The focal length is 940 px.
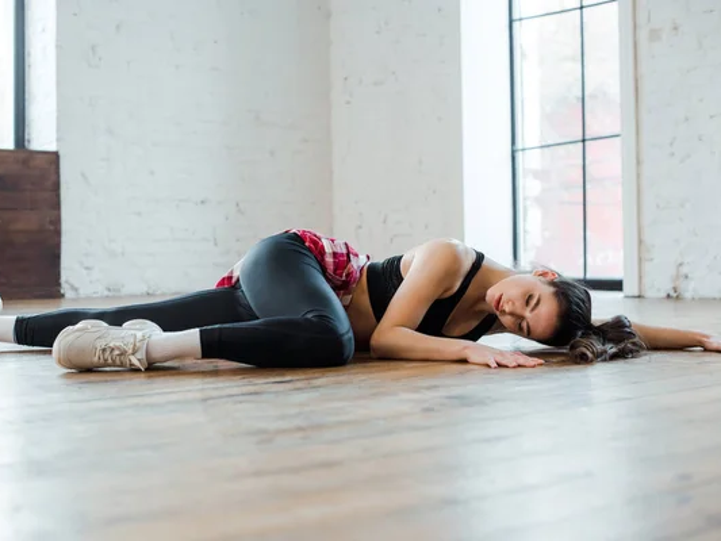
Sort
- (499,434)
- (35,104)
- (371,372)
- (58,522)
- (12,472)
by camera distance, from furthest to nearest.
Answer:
(35,104) > (371,372) > (499,434) > (12,472) > (58,522)

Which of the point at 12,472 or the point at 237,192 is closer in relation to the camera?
the point at 12,472

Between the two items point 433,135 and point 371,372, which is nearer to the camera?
point 371,372

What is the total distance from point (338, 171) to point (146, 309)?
472 centimetres

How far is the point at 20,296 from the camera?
616 centimetres

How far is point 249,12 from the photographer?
274 inches

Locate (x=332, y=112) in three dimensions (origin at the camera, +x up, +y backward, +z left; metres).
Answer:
(1.21, -7.23, 0.22)

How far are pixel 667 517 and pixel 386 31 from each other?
6147 millimetres

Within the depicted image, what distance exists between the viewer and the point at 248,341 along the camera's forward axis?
2.17m

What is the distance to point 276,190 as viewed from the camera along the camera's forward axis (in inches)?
278

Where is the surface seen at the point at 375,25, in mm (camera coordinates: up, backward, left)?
(1787, -6860, -108)

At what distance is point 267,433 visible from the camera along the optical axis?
1454 mm

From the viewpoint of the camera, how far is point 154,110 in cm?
657

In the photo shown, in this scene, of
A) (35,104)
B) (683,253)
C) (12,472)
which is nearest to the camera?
(12,472)

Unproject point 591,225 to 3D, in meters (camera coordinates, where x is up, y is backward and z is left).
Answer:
(0.31, -6.40, -1.57)

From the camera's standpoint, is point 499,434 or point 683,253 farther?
point 683,253

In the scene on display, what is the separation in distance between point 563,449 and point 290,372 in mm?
982

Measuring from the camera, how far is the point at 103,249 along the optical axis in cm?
640

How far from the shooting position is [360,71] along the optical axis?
23.0ft

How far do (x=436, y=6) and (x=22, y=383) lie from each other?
16.7ft

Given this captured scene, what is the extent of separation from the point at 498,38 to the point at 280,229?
6.96 feet

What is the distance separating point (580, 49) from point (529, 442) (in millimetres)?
5498

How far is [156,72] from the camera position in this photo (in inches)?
259
